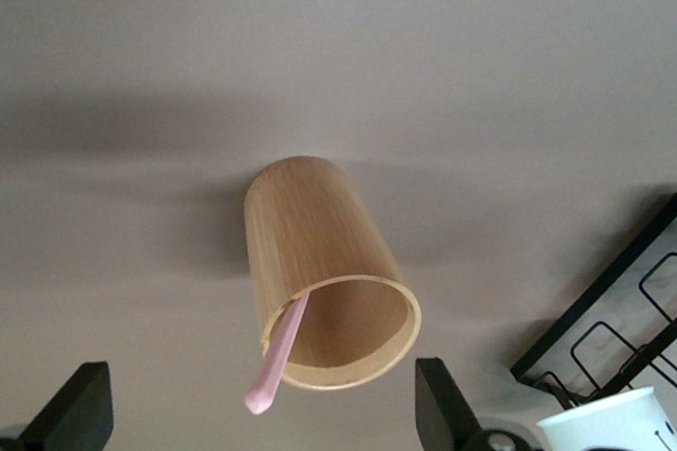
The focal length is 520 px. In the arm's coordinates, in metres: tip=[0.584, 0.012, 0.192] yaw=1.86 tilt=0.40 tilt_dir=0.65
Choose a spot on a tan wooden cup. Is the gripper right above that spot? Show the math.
Tan wooden cup: at (321, 257)
Where the gripper would land: (234, 133)
Error right in the picture ≈ 0.037 m
Error up in the picture ≈ -0.029 m
Picture right, in the arm's axes = (cos(yaw), sin(yaw)) = (cos(1.86), sin(1.86)) = (-0.285, 0.958)
Picture up, in the arm's axes = (-sin(yaw), cos(yaw)) = (-0.958, -0.285)
Move = error right · picture right + error up · picture up = 0.037 · (-0.285, 0.958) + (-0.029) · (-0.958, -0.285) = (0.017, 0.044) m
Target = tip + move = (0.584, 0.012) + (0.017, 0.044) = (0.601, 0.056) m
Distance to move = √(0.017² + 0.044²) = 0.047 m
Lined up (within 0.02 m)? 0.047 ≥ 0.02, so no
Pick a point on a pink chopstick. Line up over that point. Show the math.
Pink chopstick: at (277, 368)
Where the gripper would land: (234, 133)
Error right in the picture ≈ 0.006 m
Error up in the picture ≈ -0.024 m
Picture right, in the arm's axes = (cos(yaw), sin(yaw)) = (cos(1.86), sin(1.86)) = (-0.285, 0.958)
Picture up, in the arm's axes = (-sin(yaw), cos(yaw)) = (-0.958, -0.285)
Move = error right · picture right + error up · picture up = 0.006 · (-0.285, 0.958) + (-0.024) · (-0.958, -0.285) = (0.021, 0.013) m
Target = tip + move = (0.584, 0.012) + (0.021, 0.013) = (0.605, 0.025) m
Distance to move = √(0.021² + 0.013²) = 0.025 m
Lined up to begin with (within 0.02 m)? 0.025 ≥ 0.02, so no
